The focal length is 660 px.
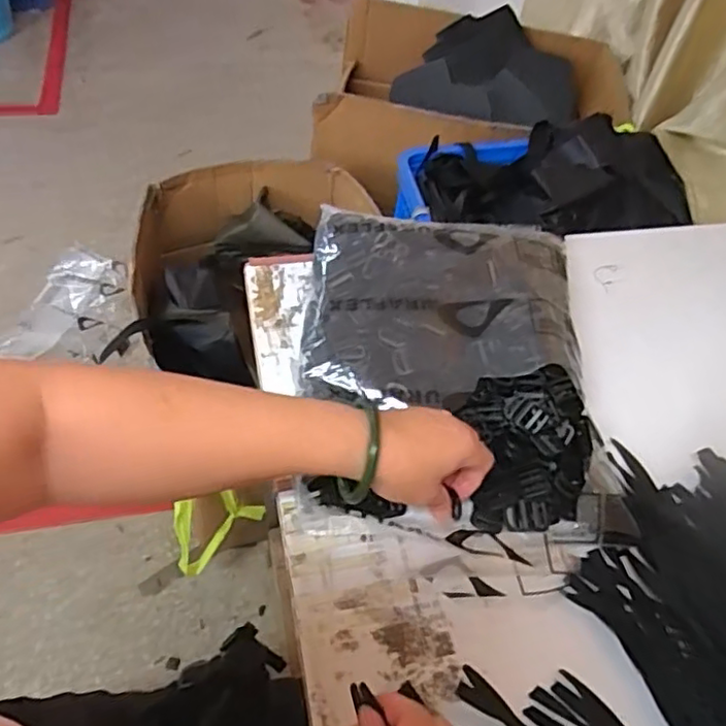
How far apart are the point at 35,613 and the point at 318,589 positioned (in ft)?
2.854

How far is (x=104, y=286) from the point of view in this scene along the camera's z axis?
1480mm

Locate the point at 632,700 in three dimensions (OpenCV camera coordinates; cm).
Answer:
(18.8, 23.6, 45.8)

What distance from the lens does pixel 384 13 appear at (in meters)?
1.389

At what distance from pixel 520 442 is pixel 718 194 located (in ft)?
2.859

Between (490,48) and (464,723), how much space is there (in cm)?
135.8

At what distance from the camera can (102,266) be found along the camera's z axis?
1.485 m

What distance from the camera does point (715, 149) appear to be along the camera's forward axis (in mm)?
1111

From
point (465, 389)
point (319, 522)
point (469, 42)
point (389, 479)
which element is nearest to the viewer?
point (389, 479)

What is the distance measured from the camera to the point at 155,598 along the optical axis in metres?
1.175

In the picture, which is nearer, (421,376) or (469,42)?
(421,376)

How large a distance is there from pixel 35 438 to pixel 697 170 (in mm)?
1178

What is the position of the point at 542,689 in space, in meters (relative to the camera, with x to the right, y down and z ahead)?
(0.127, 0.230, 0.463)

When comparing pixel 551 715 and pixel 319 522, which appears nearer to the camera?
pixel 551 715

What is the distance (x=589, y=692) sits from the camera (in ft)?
1.512

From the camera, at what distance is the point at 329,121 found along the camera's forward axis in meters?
1.211

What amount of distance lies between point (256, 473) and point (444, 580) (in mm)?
188

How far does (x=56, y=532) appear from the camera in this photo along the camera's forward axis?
1.226 meters

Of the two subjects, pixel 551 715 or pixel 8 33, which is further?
pixel 8 33

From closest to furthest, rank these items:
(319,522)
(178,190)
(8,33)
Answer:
1. (319,522)
2. (178,190)
3. (8,33)

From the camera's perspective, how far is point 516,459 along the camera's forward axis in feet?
1.785

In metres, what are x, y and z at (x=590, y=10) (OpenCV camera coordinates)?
(0.462, -0.716, 1.334)

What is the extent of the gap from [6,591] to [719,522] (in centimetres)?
112.5
